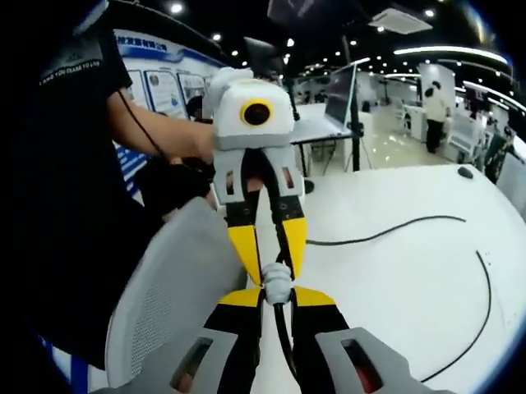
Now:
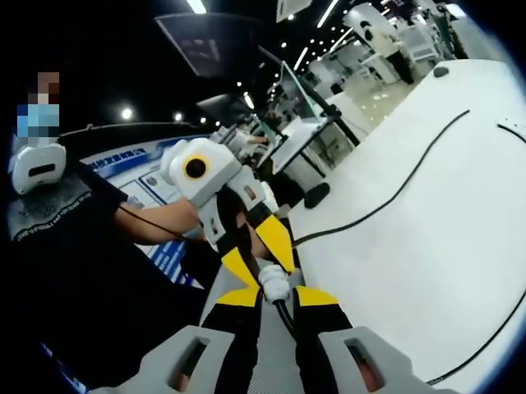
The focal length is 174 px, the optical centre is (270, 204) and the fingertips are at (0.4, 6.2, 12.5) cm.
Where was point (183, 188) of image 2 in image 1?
[225, 122]
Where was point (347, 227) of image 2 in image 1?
[320, 244]
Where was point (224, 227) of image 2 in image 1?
[243, 193]
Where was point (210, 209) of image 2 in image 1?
[233, 161]
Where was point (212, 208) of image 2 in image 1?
[235, 161]
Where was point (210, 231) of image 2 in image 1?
[223, 187]
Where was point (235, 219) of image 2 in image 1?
[247, 181]
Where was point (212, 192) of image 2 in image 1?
[245, 145]
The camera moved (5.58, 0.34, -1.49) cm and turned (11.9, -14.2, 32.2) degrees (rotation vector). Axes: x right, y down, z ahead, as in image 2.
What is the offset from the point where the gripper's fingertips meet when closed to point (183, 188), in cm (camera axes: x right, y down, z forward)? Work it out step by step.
In image 1: (225, 122)
Lens distortion: small
With the camera's turn undone = (225, 122) rotated by (-11.9, 14.2, -32.2) degrees = (245, 185)
Shift in x = 245 - 183 = 62 px
Pixels from centre = 245 - 270 = -25 px
Depth = (focal length * move right - pixels from centre * move ahead) / shift = (174 * 5.58 - (-25) * (-1.49)) / 62 = (970.92 - 37.25) / 62 = 933.67 / 62 = 15.1 cm
Right of the camera: about -8.3 cm
Down from the camera: about -1.5 cm
From the fingertips = (right, down, depth) - fingertips = (-8.3, -1.5, 15.1) - (0.4, 6.2, 12.5) = (-8.7, -7.7, 2.6) cm
If I closed now, would that point be between the fingertips? no
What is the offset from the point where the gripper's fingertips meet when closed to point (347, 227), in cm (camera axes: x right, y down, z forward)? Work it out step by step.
In image 1: (320, 244)
Lens distortion: too large to triangulate
Depth by eye: about 33.8 cm
Right of the camera: about 16.0 cm
Down from the camera: about 4.9 cm
From the fingertips = (right, down, depth) - fingertips = (16.0, 4.9, 33.8) - (0.4, 6.2, 12.5) = (15.6, -1.3, 21.3) cm
If I closed now, would that point be between the fingertips? no
